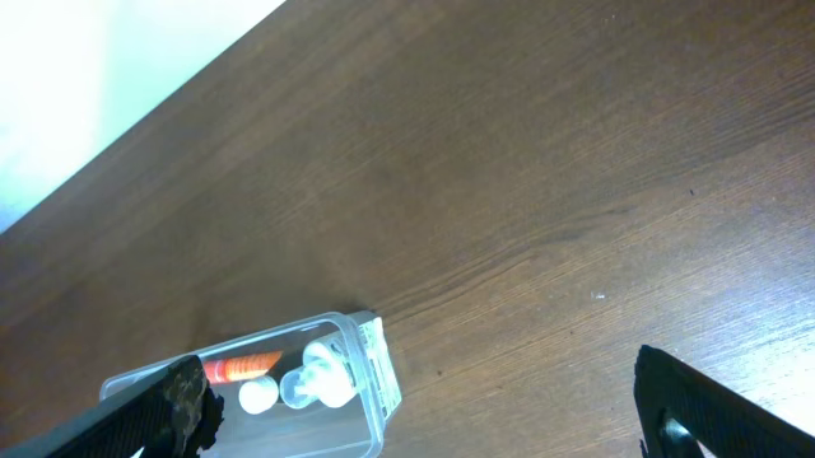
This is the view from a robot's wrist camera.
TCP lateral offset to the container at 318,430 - Left: 4 inches
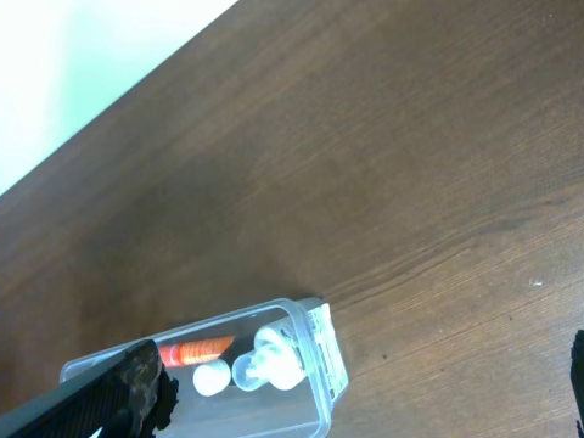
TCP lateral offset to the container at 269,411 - Left: 4 inches
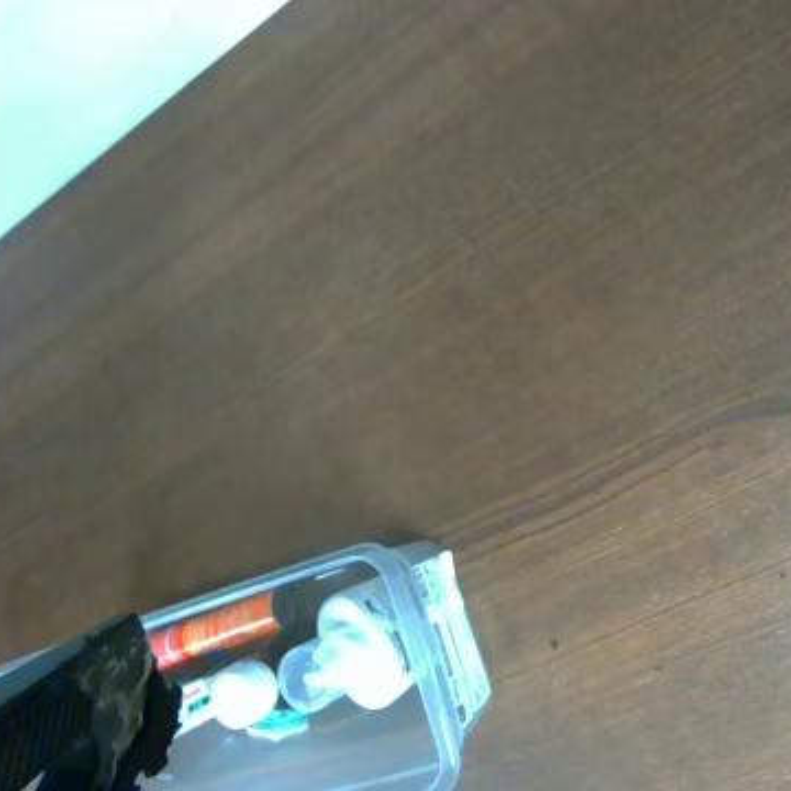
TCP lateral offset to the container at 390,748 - Left: 3 inches
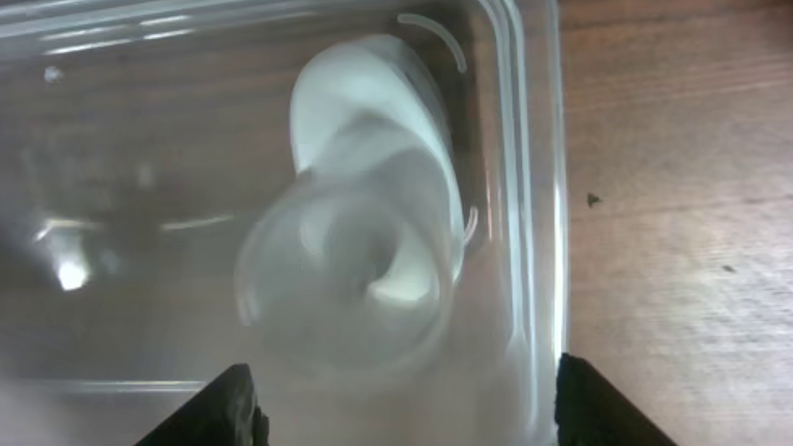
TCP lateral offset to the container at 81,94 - Left: 5 inches
